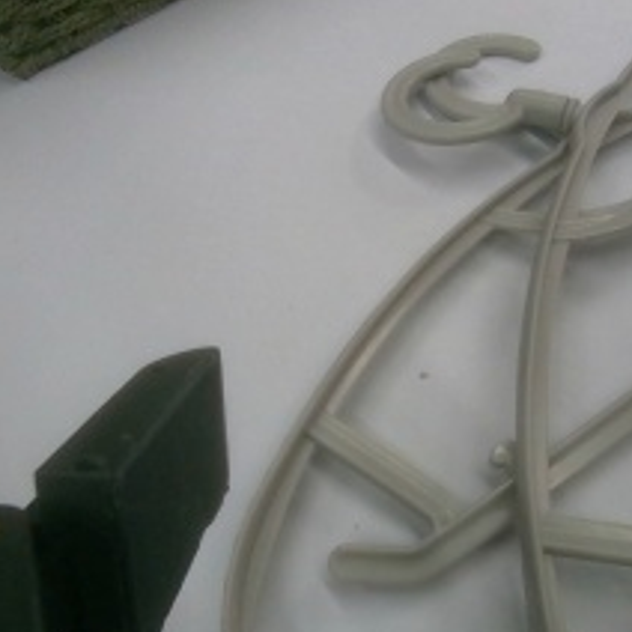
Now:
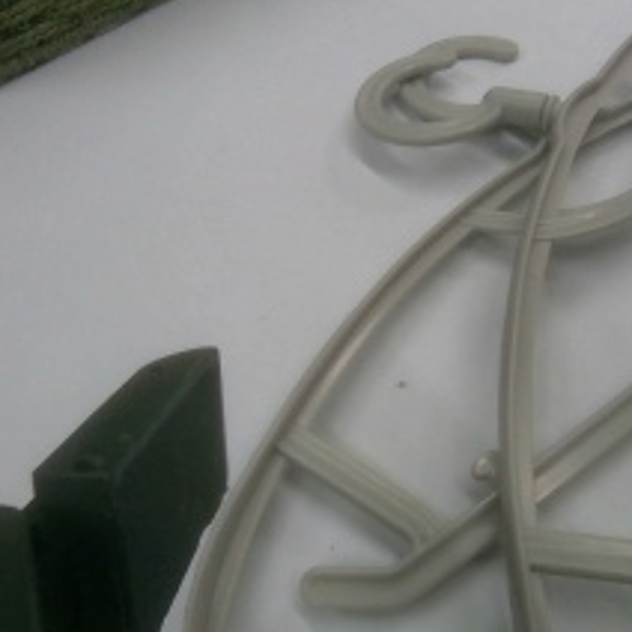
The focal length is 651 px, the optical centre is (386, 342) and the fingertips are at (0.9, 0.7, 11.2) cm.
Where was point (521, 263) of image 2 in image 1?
[540, 262]
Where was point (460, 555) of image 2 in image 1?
[477, 537]
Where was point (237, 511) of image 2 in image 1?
[271, 490]
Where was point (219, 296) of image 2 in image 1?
[246, 287]
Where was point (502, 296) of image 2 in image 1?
[521, 293]
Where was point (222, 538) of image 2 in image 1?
[257, 515]
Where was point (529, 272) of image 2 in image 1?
[547, 272]
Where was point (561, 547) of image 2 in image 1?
[572, 531]
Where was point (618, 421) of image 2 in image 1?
[629, 416]
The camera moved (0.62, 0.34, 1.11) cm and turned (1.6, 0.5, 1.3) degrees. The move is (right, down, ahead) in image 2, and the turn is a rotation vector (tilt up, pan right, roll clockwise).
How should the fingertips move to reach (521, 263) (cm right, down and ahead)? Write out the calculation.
In image 1: (540, 262)
Lens distortion: small
With the camera's turn undone = (540, 262) rotated by (-1.6, -0.5, -1.3) degrees = (532, 277)
Parallax in y = 277 - 263 = 14 px
Pixels from centre = 277 - 342 = -65 px
Depth = (focal length * move down - pixels from centre * move ahead) / parallax = (651 * 0.34 - (-65) * 1.11) / 14 = (221.34 - (-72.15)) / 14 = 293.49 / 14 = 21.0 cm
Right of the camera = (x - centre x) * depth / focal length = (521 - 386) * 21.0 / 651 = 4.4 cm
Down from the camera = (y - centre y) * depth / focal length = (263 - 342) * 21.0 / 651 = -2.5 cm
Offset = (right, down, depth) - fingertips = (4.4, -2.5, 21.0) - (0.9, 0.7, 11.2) = (3.5, -3.2, 9.8) cm
Would the fingertips close on that exact spot? no
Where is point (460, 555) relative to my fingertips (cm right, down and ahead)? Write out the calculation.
In image 1: (477, 537)
Lens distortion: small
With the camera's turn undone = (477, 537) rotated by (-1.6, -0.5, -1.3) degrees = (477, 555)
Parallax in x = 477 - 460 = 17 px
Pixels from centre = 477 - 386 = 91 px
Depth = (focal length * move right - pixels from centre * move ahead) / parallax = (651 * 0.62 - 91 * 1.11) / 17 = (403.62 - 101.01) / 17 = 302.61 / 17 = 17.8 cm
Right of the camera = (x - centre x) * depth / focal length = (460 - 386) * 17.8 / 651 = 2.0 cm
Down from the camera = (y - centre y) * depth / focal length = (555 - 342) * 17.8 / 651 = 5.8 cm
Offset = (right, down, depth) - fingertips = (2.0, 5.8, 17.8) - (0.9, 0.7, 11.2) = (1.1, 5.1, 6.6) cm
Would the fingertips close on that exact spot? no
